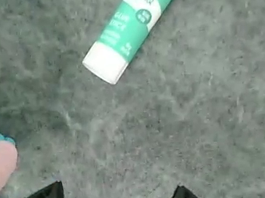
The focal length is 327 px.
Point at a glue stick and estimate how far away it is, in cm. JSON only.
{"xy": [132, 22], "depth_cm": 15.7}
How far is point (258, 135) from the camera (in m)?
0.18
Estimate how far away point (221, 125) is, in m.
0.18
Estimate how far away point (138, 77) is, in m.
0.18
